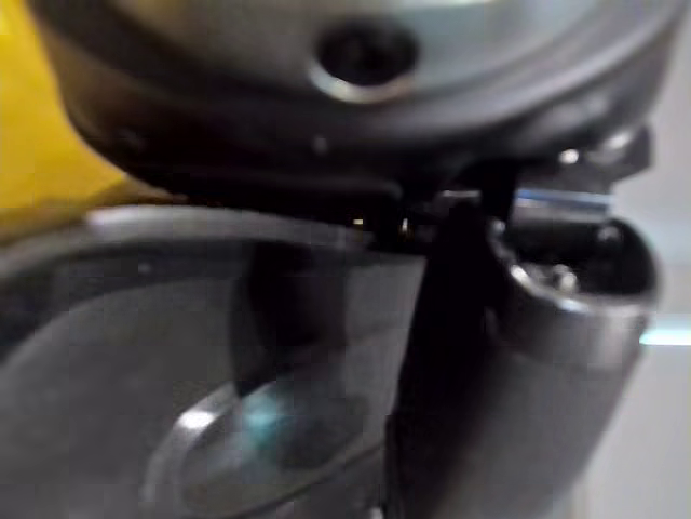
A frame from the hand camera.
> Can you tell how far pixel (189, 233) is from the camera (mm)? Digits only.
68
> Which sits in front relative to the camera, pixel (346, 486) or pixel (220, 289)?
pixel (220, 289)
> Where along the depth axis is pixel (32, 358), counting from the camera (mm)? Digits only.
67
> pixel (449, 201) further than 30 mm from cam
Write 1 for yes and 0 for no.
1
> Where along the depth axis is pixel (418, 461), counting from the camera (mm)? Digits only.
66
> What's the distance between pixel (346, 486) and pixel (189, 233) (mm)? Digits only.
111
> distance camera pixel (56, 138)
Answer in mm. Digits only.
72
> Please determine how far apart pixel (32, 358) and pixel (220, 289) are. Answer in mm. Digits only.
39
